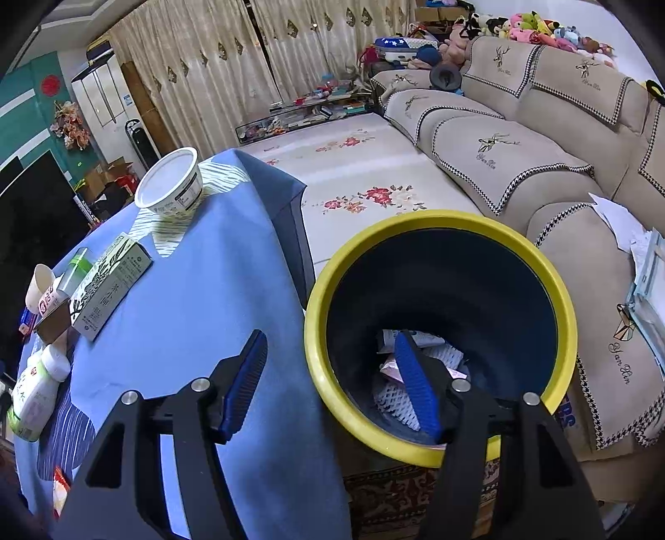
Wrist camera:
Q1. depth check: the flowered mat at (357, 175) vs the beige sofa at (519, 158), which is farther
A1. The flowered mat.

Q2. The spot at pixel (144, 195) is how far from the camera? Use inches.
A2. 9.3 in.

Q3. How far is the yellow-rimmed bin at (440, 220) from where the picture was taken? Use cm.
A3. 24.2 cm.

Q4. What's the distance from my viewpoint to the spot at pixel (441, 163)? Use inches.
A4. 40.3 in.

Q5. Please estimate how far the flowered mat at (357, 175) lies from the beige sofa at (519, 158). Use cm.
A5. 80.9 cm.

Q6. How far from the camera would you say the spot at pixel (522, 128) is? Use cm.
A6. 80.7 cm.

